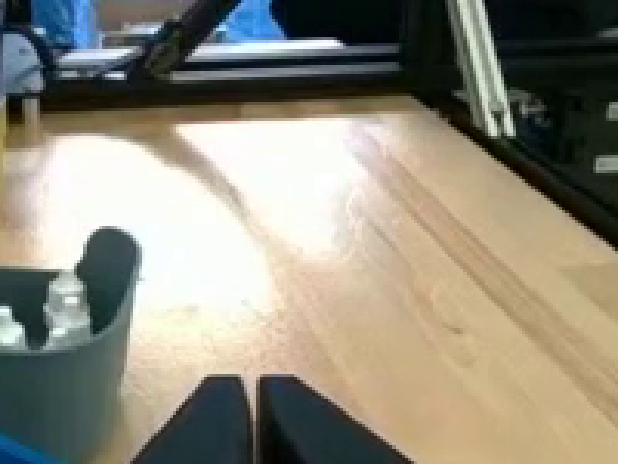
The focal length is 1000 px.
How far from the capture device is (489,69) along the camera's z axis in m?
0.740

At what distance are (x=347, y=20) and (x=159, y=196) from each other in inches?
15.17

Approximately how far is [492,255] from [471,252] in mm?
11

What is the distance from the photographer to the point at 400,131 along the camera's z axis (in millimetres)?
732

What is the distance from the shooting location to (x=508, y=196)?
24.79 inches

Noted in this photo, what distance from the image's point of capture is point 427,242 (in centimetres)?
55.8

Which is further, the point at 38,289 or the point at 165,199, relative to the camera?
the point at 165,199

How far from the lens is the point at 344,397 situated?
0.414 meters

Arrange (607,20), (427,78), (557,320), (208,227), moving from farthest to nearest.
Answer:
(607,20)
(427,78)
(208,227)
(557,320)

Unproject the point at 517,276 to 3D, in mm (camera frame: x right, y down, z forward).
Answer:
(103, 23, 529)

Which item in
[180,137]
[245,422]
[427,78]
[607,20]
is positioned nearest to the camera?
[245,422]

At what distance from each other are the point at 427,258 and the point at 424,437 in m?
0.162

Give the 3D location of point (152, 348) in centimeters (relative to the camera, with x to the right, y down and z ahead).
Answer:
(-7.0, 5.1, 43.8)

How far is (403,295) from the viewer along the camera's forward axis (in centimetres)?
50.2

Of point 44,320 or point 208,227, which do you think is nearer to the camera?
point 44,320

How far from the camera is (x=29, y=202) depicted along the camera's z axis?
57.9 centimetres

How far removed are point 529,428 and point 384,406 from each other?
56 mm

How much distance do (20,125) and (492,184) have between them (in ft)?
1.081

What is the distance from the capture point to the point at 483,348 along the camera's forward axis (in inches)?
18.12

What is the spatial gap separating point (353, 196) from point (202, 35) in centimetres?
21.9

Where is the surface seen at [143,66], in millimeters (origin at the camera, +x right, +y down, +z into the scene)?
(-127, -126, 756)

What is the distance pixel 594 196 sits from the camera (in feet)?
2.052
